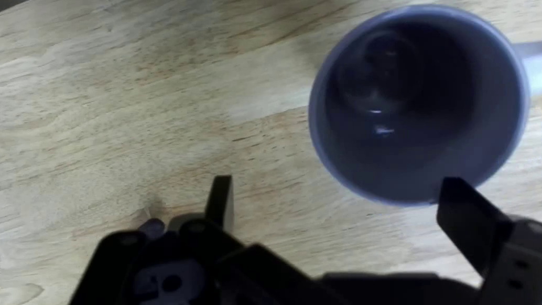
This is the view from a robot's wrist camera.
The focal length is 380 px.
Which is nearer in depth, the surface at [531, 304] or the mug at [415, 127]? surface at [531, 304]
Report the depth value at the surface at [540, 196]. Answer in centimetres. 29.1
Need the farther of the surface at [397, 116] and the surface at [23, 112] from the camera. surface at [23, 112]
